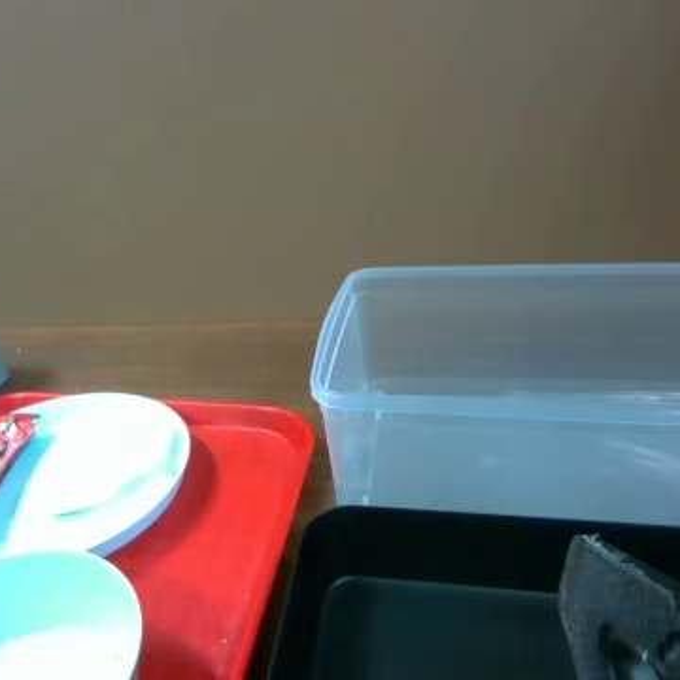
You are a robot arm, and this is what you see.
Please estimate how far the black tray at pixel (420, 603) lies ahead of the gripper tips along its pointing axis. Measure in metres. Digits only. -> 0.151
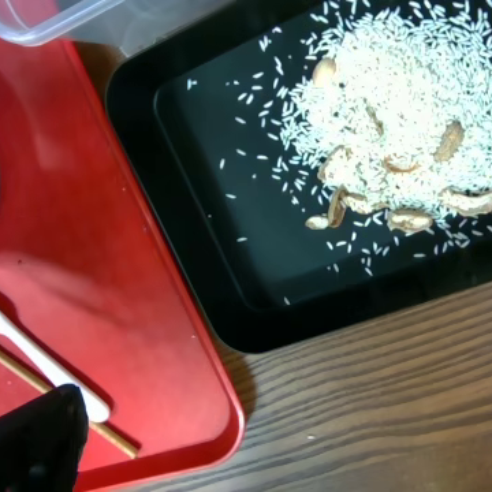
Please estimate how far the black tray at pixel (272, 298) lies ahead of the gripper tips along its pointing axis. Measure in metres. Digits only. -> 0.192
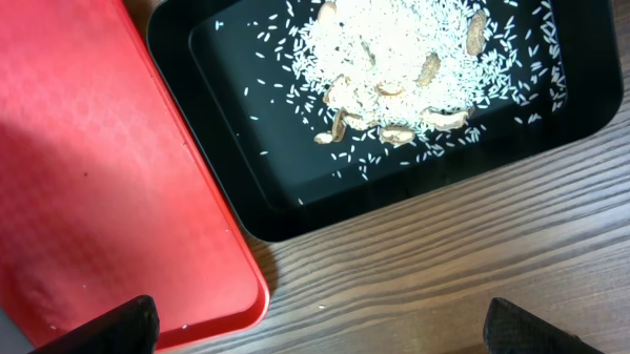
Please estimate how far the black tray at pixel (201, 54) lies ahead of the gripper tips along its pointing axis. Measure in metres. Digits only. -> 0.211
